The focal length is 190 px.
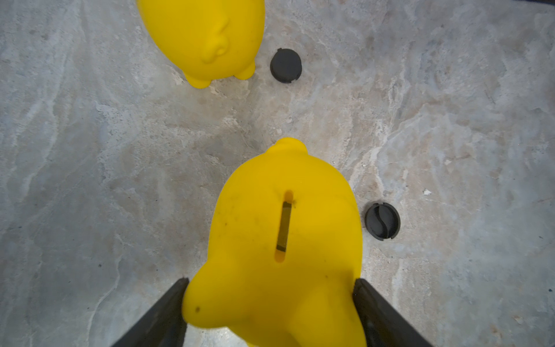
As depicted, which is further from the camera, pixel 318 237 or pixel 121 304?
pixel 121 304

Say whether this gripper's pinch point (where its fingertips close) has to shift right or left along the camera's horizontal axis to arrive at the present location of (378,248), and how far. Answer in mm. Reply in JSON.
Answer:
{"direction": "right", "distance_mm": 110}

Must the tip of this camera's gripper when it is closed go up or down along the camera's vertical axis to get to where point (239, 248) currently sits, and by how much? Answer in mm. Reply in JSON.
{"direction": "up", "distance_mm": 21}

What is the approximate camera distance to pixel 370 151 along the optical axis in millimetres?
214

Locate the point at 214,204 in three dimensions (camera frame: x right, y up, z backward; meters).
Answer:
(-0.059, -0.026, -0.192)

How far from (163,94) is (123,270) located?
6.48 inches

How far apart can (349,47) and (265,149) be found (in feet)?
0.499

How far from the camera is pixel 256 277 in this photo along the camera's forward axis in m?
0.082

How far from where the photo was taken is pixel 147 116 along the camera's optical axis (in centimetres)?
19.8

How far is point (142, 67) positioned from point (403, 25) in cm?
30.7

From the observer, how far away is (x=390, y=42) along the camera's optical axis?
0.764ft

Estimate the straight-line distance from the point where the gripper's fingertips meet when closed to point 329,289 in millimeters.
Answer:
28

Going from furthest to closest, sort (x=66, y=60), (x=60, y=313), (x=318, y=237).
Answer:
(x=66, y=60), (x=60, y=313), (x=318, y=237)

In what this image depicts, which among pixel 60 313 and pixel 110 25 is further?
pixel 110 25

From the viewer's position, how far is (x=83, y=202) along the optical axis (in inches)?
7.20

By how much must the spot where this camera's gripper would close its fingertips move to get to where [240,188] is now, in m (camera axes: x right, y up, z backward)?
(-0.017, 0.045, -0.002)

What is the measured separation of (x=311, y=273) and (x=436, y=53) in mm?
299

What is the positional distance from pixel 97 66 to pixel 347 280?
285 millimetres

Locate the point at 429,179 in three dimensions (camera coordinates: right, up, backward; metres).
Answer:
(0.174, -0.002, -0.216)

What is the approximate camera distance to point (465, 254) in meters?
0.209

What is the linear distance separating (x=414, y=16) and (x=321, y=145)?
200 mm

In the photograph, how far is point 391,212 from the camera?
20.3cm

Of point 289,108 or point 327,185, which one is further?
point 289,108

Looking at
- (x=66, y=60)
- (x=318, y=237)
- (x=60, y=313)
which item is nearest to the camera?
(x=318, y=237)

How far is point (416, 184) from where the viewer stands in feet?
0.701

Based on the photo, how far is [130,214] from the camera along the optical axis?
185mm

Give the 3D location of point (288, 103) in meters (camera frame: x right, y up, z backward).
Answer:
(0.016, 0.075, -0.212)
